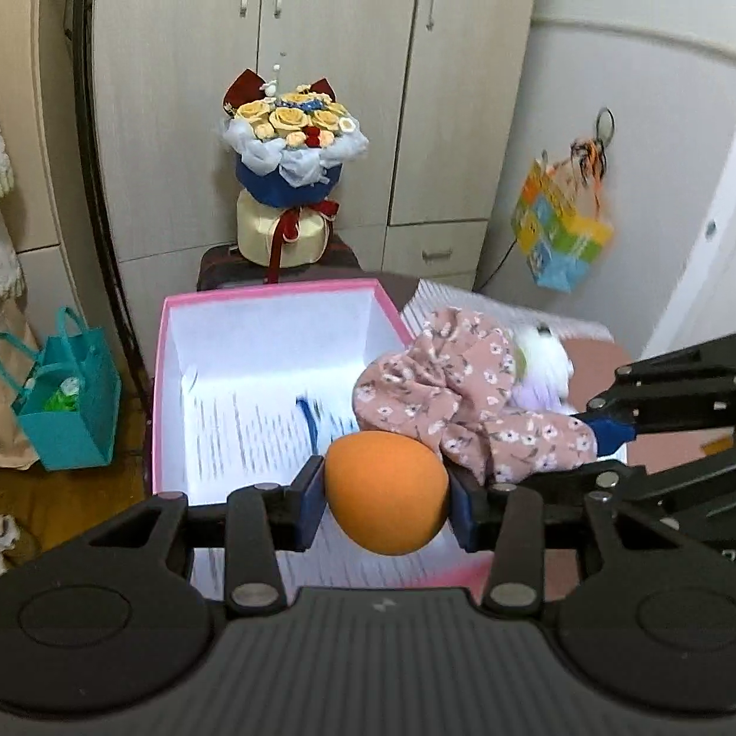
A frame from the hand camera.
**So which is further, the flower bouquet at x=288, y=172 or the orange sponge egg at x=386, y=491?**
flower bouquet

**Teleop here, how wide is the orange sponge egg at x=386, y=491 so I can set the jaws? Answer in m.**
0.037

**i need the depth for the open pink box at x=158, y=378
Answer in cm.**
29.5

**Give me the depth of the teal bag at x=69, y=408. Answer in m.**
0.775

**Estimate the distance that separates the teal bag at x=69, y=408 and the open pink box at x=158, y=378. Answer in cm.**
70.2

